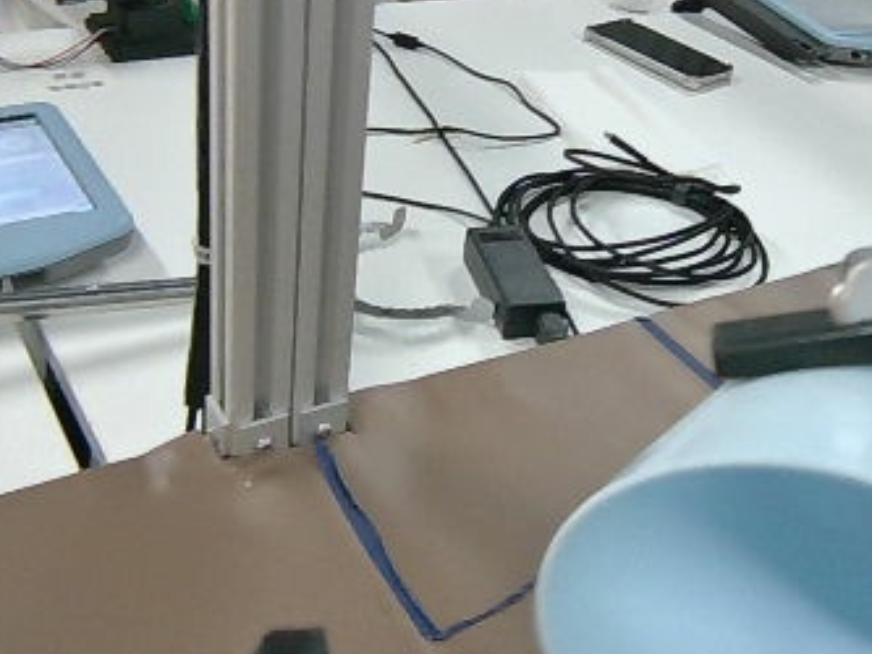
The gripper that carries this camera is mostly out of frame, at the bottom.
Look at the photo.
How far forward, along the gripper's axis, is the cup at column 799, row 618 from the tips of the jaws (inches)?
approx. 2.7 inches
distance left right from fingers to the cup at column 799, row 618 (inches)?
0.9 inches right
